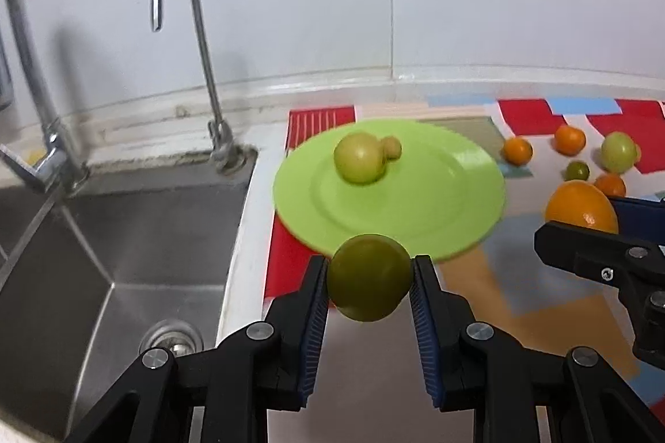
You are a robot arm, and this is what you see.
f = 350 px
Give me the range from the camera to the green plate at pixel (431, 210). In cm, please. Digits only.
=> 31.8
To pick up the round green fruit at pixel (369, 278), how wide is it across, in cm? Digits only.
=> 2.7
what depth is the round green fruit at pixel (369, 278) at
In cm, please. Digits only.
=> 10.5
